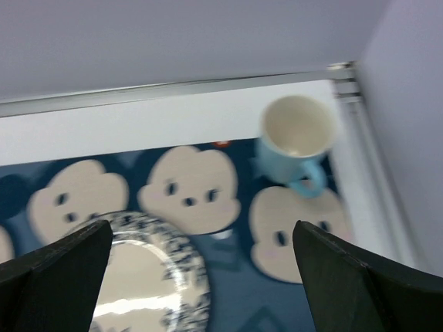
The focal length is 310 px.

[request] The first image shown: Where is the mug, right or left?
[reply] Right
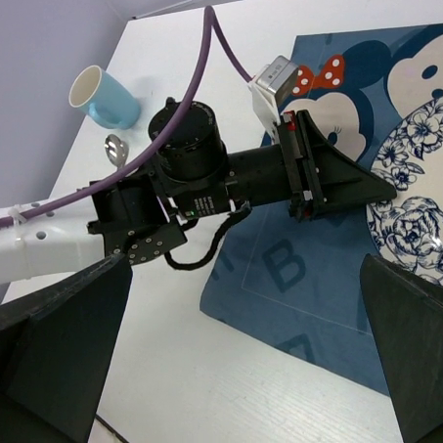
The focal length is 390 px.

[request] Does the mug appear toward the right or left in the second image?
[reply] Left
